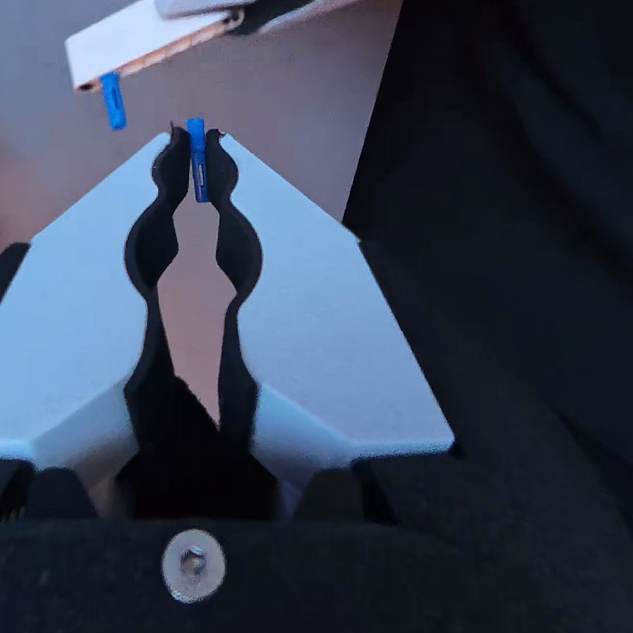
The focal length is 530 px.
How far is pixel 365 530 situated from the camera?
0.06 metres

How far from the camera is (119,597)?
0.169 feet

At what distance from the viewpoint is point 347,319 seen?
86 mm

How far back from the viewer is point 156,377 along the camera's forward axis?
73mm

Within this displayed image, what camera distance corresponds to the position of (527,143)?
344mm

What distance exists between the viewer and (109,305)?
0.260 feet

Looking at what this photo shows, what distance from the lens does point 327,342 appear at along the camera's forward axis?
0.270ft
